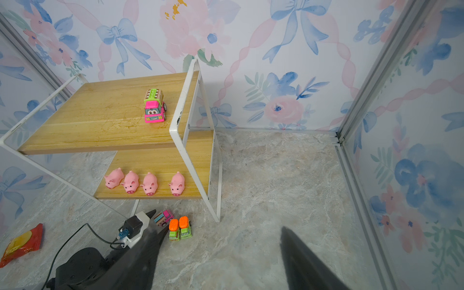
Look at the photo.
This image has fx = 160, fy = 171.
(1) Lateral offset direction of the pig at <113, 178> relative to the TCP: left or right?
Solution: Left.
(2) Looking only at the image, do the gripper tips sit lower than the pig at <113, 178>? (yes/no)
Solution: Yes.
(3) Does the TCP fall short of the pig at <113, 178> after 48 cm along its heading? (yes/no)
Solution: No.
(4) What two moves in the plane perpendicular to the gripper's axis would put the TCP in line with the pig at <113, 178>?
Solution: Left by 25.6 cm, down by 16.4 cm.
